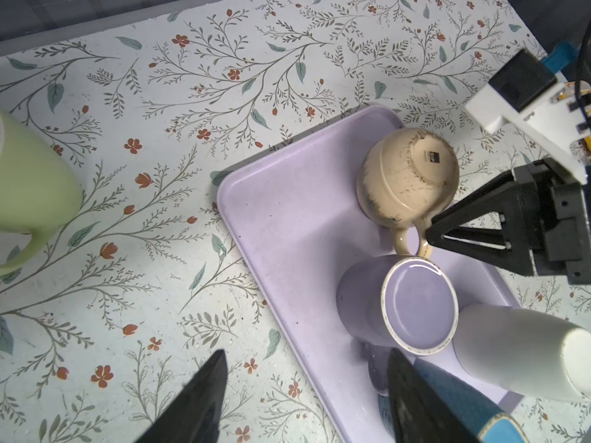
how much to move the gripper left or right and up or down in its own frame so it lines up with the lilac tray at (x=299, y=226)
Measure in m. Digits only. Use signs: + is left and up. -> [+0.005, -0.047]
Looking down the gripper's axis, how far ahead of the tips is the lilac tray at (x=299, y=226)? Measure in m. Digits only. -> 0.195
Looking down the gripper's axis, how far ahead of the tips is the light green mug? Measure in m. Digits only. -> 0.105
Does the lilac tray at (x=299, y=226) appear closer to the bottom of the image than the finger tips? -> no
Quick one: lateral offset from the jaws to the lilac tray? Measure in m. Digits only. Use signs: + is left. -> +0.005
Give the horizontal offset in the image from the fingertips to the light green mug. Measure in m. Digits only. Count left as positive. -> +0.200
